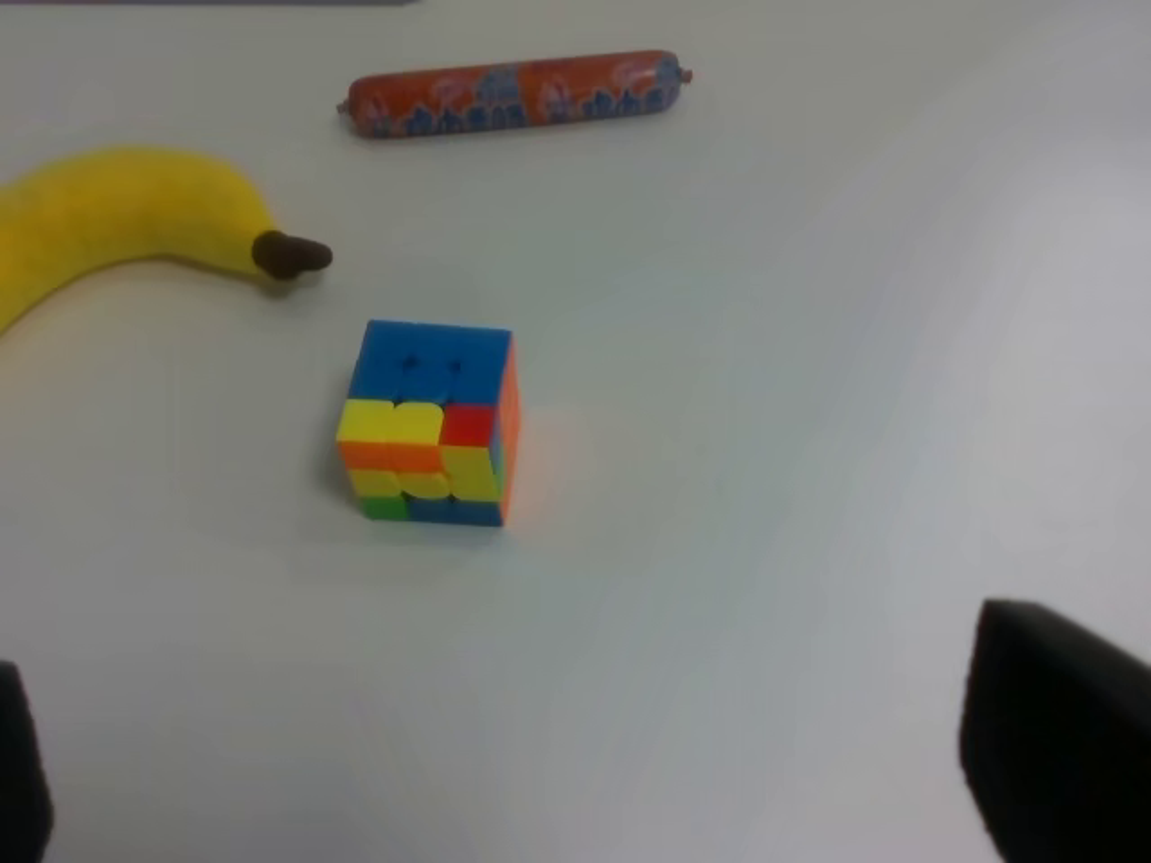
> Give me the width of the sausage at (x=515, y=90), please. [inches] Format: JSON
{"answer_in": 1.4}
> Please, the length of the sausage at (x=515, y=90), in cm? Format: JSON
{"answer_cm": 20.3}
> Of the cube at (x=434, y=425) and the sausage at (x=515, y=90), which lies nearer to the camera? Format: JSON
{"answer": "cube"}
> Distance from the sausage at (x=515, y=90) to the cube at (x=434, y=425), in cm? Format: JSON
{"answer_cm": 29.5}
